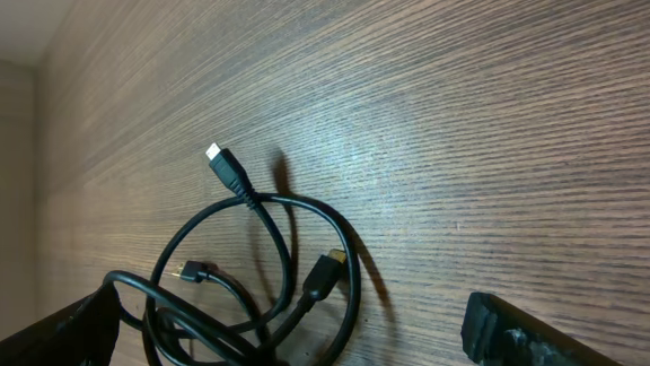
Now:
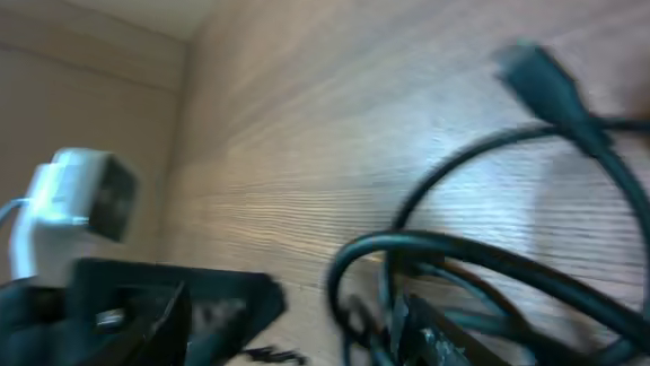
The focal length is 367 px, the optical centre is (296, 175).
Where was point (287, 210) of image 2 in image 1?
[132, 237]
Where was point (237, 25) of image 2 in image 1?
[78, 64]
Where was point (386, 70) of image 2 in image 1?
[179, 131]
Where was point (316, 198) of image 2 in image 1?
[149, 227]
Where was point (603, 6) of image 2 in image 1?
[266, 113]
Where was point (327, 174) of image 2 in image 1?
[154, 208]
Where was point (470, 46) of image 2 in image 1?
[218, 124]
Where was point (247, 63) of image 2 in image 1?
[90, 104]
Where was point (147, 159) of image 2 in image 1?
[7, 193]
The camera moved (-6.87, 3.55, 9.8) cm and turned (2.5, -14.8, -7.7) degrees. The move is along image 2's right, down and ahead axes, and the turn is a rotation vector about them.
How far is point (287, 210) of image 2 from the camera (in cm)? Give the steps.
Same point in image 1: (132, 237)
Lens distortion: small
Corrected for the turn = (132, 237) rotated by (-2.5, 14.8, 7.7) degrees = (228, 233)
Disparity in x = 228 - 287 = -59 px
Pixels from centre = 228 - 296 = -68 px
Depth = (focal length * move right - pixels from centre * move ahead) / disparity = (367 * (-6.87) - (-68) * 9.8) / (-59) = (-2521.29 - (-666.4)) / (-59) = -1854.89 / (-59) = 31.4 cm
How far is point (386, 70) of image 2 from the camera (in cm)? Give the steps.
Same point in image 1: (179, 131)
Lens distortion: small
Corrected for the turn = (179, 131) rotated by (-2.5, 14.8, 7.7) degrees = (283, 140)
Disparity in x = 283 - 386 = -103 px
Pixels from centre = 283 - 296 = -13 px
Depth = (focal length * move right - pixels from centre * move ahead) / disparity = (367 * (-6.87) - (-13) * 9.8) / (-103) = (-2521.29 - (-127.4)) / (-103) = -2393.89 / (-103) = 23.2 cm
